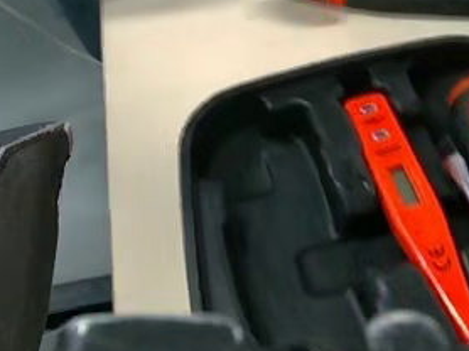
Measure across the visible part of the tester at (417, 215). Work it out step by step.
Actual size ≈ 1.9 cm
Edges: (392, 227), (441, 204)
Size in pixels = √((441 - 392)² + (227 - 204)²) = 54 px
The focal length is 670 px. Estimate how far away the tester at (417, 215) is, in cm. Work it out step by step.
Distance from the camera = focal length · actual size / size in pixels = 670 · 1.9 / 54 = 23.6 cm
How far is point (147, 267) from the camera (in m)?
0.242
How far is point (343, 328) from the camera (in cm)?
21.4
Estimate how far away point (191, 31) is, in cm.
33.2
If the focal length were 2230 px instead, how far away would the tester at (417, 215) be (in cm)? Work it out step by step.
Distance from the camera = focal length · actual size / size in pixels = 2230 · 1.9 / 54 = 78.5 cm
